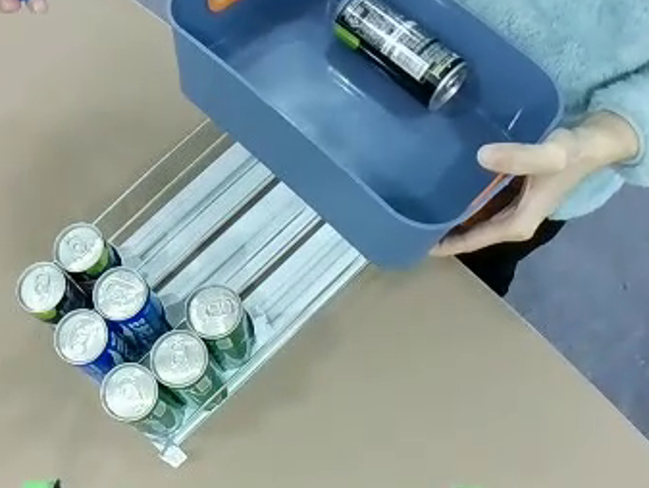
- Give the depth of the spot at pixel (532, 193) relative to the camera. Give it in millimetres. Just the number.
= 526
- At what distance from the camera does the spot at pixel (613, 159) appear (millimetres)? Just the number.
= 554
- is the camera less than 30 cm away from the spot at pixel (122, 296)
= Nope
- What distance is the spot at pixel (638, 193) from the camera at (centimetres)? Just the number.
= 184.8
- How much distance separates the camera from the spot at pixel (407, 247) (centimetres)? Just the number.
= 53.1
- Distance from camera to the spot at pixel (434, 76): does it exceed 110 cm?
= Nope
